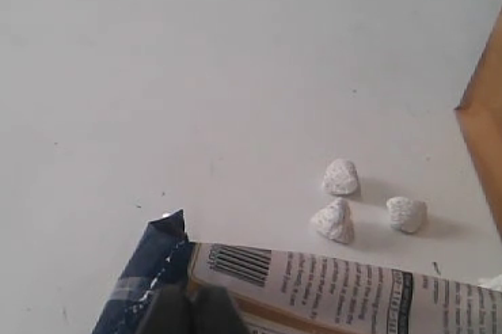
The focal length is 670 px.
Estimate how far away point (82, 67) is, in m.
0.41
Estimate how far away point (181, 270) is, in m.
0.24
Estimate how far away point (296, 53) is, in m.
0.44
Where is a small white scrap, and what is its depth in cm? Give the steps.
Location: (409, 213)
Edge pixels: (390, 215), (426, 215)
Size in the image = 426 - 390 = 36 px
Actual size ≈ 1.7 cm
Depth = focal length * actual size / size in the image = 670 * 1.7 / 36 = 31.6 cm
